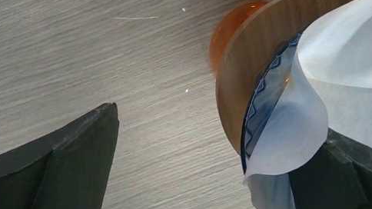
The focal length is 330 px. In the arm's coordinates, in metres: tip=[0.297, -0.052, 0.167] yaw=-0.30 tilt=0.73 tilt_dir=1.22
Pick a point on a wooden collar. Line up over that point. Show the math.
Wooden collar: pixel (254, 62)
Going straight down, the gripper lands at: (192, 66)
Offset right in the image ≈ 0.027 m
Offset up in the image ≈ 0.021 m
Image right, in the arm's axes = (cos(yaw), sin(yaw)) = (cos(-0.30), sin(-0.30)) = (0.955, -0.296)
Image up, in the arm's axes = (-sin(yaw), cos(yaw)) = (0.296, 0.955)
Move = offset right × image right + offset up × image up = 0.027 × (0.955, -0.296) + 0.021 × (0.296, 0.955) = (0.032, 0.012) m
New position = tip + move = (0.297, -0.052) + (0.032, 0.012) = (0.329, -0.040) m
Length of the move = √(0.032² + 0.012²) = 0.034 m
Lined up before moving (within 0.02 m)? 0.034 ≥ 0.02, so no
